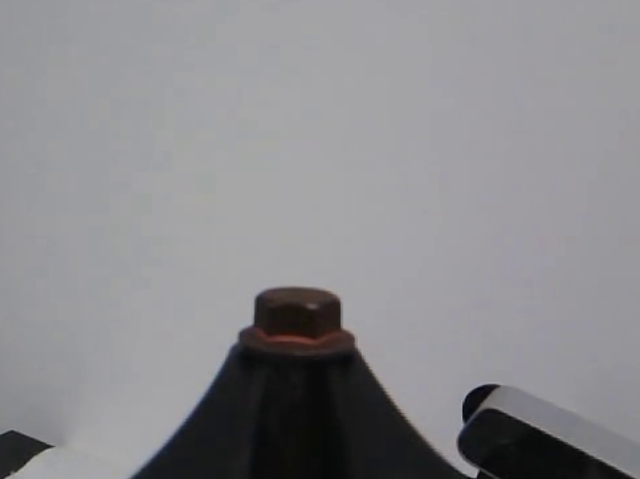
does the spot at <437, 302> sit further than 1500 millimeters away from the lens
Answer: no
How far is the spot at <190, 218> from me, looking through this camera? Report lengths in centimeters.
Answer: 74.0 centimeters
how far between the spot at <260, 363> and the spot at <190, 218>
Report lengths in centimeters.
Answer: 65.2 centimeters
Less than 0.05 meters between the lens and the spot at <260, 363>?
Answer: no
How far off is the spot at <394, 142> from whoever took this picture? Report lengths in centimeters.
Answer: 67.5 centimeters
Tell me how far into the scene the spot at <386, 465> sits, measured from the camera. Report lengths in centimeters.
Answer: 8.0 centimeters
